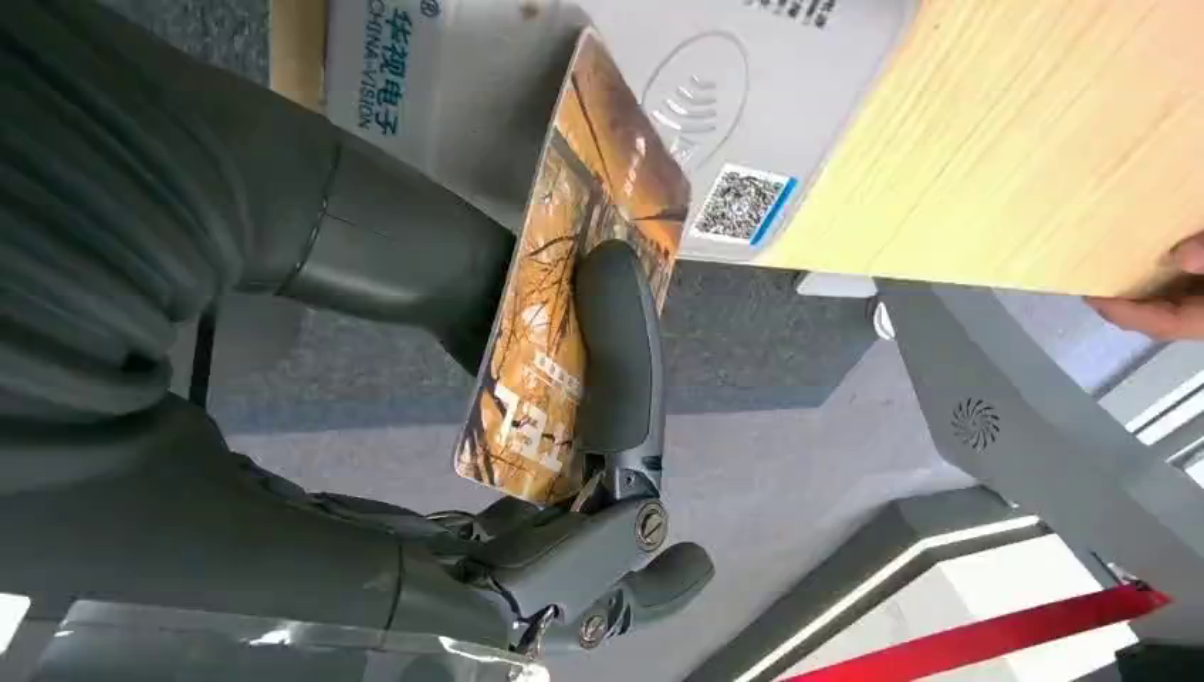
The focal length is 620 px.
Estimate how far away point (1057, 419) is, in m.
0.99
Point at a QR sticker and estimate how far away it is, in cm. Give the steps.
Position in the image: (750, 192)
Opposite edges: (723, 241), (762, 170)
Size in the image = sqrt((762 - 723)^2 + (241 - 170)^2) = 81 px
True size: about 2.2 cm
Depth = focal length * true size / size in the image = 620 * 2.2 / 81 = 16.8 cm
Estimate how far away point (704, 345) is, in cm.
155.1
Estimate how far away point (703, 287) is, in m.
1.39
